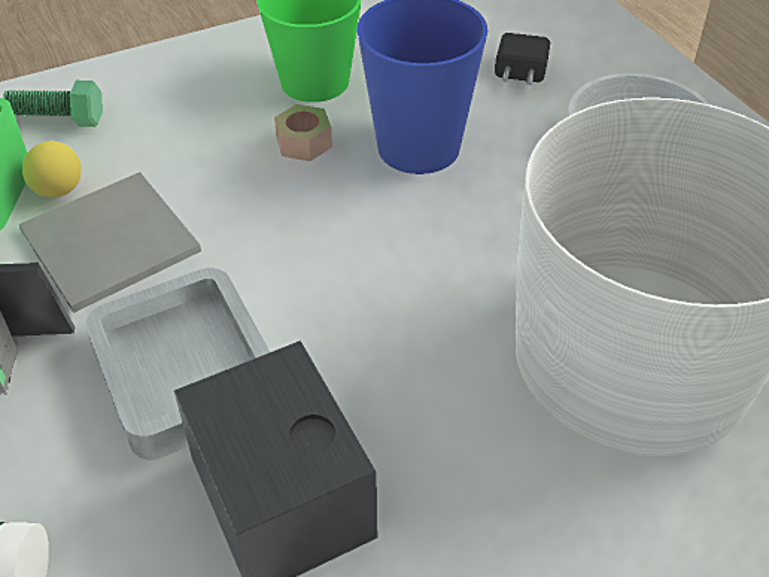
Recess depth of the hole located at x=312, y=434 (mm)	3
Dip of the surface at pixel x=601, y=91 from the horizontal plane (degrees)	59
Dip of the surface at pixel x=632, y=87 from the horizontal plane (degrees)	59
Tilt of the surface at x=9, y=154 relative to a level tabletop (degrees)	90
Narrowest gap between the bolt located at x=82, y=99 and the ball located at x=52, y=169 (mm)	44
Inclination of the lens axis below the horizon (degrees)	48
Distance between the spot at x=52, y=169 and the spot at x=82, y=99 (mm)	85
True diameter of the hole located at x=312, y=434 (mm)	22
